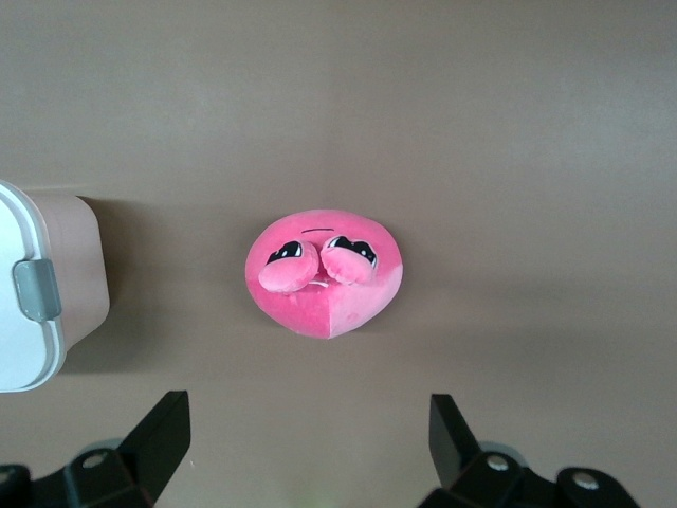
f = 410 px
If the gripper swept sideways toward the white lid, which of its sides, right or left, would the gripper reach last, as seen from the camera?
left
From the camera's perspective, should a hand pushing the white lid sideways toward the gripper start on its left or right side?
left
